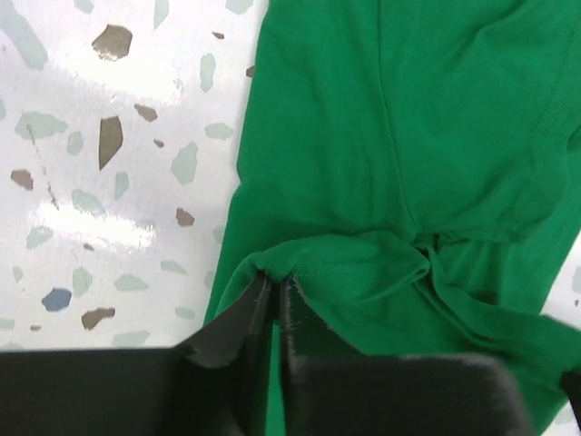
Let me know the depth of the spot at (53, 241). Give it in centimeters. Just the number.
18.2
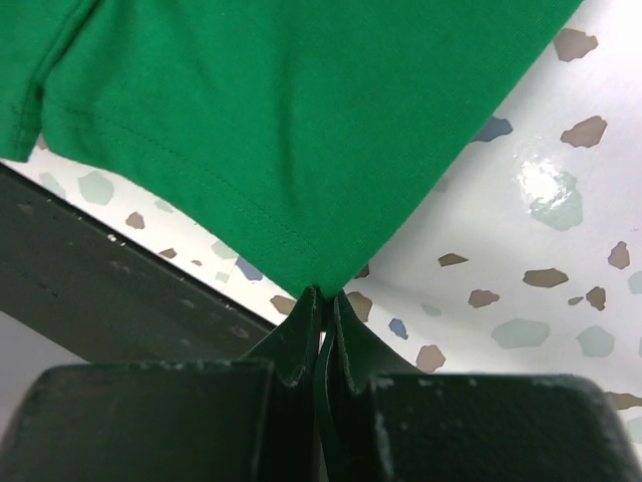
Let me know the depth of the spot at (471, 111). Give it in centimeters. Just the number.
10.9
